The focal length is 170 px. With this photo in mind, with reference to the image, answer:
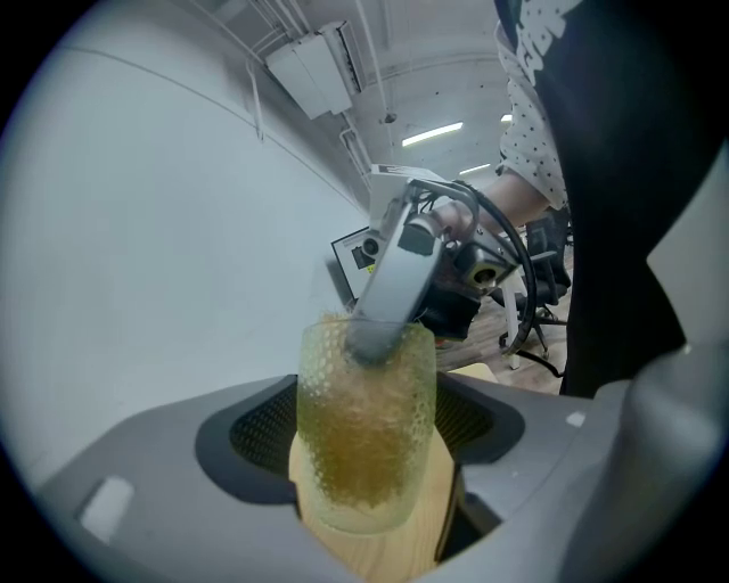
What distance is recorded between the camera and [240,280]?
1.694 ft

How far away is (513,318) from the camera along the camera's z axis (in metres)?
0.905

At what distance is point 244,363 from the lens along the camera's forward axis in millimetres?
434

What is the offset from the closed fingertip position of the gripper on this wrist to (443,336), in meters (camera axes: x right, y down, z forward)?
(0.059, -0.013, 0.027)

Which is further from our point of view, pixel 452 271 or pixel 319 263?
pixel 319 263

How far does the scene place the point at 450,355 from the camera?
1.489 m

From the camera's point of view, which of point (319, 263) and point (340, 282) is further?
point (340, 282)

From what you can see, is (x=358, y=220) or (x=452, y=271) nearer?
(x=452, y=271)

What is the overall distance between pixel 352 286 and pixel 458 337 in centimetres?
101.8

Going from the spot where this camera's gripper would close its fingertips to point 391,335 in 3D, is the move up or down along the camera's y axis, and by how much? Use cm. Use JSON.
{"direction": "up", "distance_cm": 3.1}

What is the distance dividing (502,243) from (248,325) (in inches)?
25.53

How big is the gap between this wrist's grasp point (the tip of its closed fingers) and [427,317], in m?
0.062

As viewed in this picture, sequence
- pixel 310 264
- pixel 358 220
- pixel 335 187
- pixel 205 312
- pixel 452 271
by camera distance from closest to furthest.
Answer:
pixel 452 271 < pixel 205 312 < pixel 310 264 < pixel 335 187 < pixel 358 220

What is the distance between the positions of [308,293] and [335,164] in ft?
8.959

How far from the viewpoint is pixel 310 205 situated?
1.227 meters

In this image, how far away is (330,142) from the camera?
239.7 cm

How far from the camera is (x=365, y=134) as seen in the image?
7.495 feet

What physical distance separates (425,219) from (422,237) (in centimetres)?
3.3

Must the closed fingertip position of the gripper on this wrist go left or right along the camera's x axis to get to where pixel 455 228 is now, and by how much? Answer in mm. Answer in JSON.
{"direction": "right", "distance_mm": 71}

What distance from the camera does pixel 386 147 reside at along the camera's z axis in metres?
2.694

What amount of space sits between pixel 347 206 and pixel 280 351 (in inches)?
93.39

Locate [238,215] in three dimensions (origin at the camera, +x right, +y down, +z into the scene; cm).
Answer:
(-50.4, -29.5, 56.1)

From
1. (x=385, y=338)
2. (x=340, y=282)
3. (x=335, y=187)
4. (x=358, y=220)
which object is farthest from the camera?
(x=358, y=220)

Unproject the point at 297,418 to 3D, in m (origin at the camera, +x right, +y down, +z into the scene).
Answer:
(-0.036, 0.068, 0.075)

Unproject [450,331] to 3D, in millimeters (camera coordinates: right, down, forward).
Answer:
(75, 37, 139)

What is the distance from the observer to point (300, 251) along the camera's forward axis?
93.0 centimetres

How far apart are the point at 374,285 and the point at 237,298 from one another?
578 millimetres
